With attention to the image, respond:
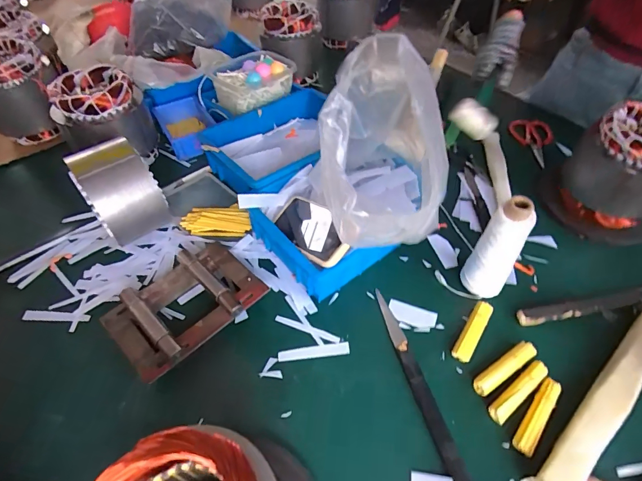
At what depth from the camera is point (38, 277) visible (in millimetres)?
611

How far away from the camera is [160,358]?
0.491 meters

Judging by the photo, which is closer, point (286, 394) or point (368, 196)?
point (286, 394)

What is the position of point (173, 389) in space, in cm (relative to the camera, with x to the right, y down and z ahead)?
(-18.6, 18.8, 48.0)

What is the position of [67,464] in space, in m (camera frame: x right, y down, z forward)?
(-0.294, 0.260, 0.440)

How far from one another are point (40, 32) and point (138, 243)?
2.171 feet

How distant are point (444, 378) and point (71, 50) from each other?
3.273 feet

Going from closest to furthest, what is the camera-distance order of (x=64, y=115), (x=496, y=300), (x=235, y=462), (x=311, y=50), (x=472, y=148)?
(x=235, y=462) < (x=496, y=300) < (x=64, y=115) < (x=472, y=148) < (x=311, y=50)

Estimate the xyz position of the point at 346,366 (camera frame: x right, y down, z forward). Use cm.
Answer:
(3.5, 17.0, 51.4)

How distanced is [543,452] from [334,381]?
25.3cm

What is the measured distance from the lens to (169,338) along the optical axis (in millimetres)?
493

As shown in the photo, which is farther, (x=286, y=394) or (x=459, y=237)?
(x=459, y=237)

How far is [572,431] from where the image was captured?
431 mm

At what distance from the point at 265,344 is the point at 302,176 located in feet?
0.934

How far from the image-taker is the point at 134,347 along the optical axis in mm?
514

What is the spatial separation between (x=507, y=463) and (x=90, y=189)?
25.22 inches

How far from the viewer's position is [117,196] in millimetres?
556

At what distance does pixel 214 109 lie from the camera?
79.0 centimetres

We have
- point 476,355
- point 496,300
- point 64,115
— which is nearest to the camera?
point 476,355

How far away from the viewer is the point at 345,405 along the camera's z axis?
482 mm

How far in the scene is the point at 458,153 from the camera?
2.623 feet

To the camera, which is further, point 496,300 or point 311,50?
point 311,50

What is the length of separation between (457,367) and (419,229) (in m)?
0.220
